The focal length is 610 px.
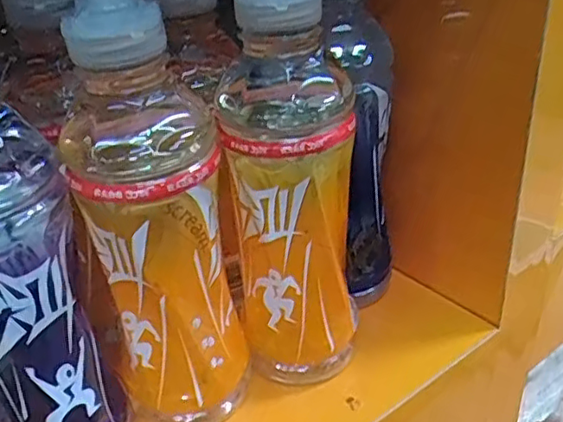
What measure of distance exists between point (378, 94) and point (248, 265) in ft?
0.39

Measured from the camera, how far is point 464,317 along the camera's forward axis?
1.325ft

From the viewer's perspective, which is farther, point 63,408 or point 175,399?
point 175,399

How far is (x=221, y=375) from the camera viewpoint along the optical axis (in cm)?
32.4

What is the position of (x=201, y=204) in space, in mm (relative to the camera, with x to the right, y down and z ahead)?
(-36, -3, 271)

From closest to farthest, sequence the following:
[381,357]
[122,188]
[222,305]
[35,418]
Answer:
[122,188] → [35,418] → [222,305] → [381,357]

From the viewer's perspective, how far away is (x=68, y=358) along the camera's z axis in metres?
0.28

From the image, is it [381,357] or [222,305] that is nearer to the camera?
[222,305]

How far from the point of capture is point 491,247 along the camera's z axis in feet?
1.44

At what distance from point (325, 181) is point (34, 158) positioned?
0.436 ft

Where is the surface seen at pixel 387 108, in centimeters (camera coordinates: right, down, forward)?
(6.3, -6.1, 36.1)

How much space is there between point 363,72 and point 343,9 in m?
0.04

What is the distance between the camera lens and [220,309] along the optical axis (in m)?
0.31

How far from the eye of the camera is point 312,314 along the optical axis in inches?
13.22

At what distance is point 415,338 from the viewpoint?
393 millimetres

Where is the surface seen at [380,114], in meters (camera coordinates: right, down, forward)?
(0.058, -0.056, 0.355)

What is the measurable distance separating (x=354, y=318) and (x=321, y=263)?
0.05 metres

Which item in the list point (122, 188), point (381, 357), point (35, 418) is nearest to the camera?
point (122, 188)

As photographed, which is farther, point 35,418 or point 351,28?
point 351,28

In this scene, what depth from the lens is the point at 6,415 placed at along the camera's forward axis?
0.905 feet

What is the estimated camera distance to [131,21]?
9.33 inches

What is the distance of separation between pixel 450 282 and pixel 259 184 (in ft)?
0.63

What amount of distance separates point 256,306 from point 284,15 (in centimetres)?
16.1
